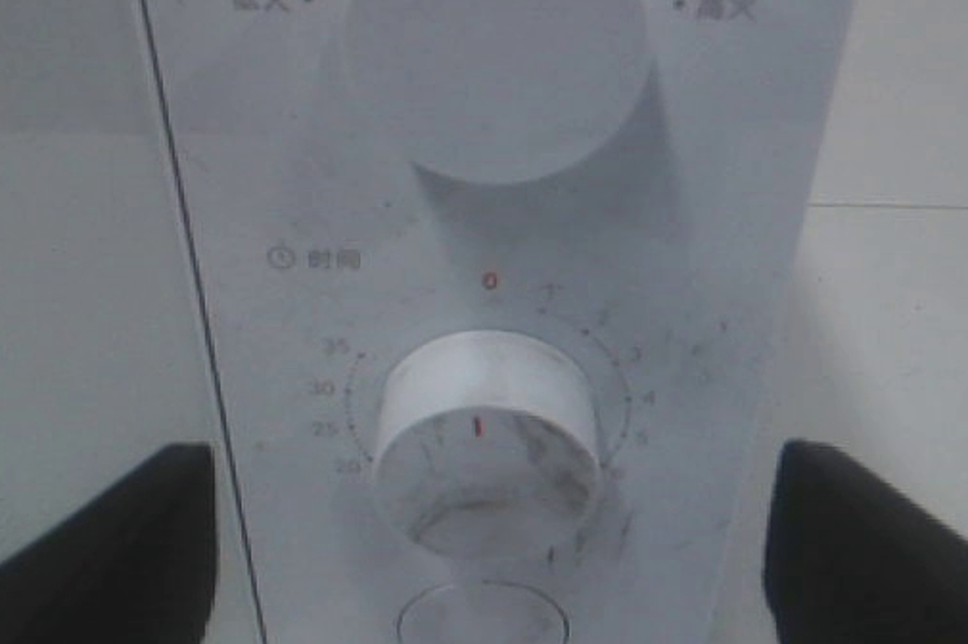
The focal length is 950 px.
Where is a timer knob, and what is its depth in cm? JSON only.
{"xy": [493, 443], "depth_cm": 14.7}
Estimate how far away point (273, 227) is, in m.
0.145
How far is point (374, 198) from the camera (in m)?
0.142
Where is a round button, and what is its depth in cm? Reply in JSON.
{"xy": [482, 629], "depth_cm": 20.1}
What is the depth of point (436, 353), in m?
0.154
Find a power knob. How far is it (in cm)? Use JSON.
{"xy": [497, 12], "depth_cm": 10.9}
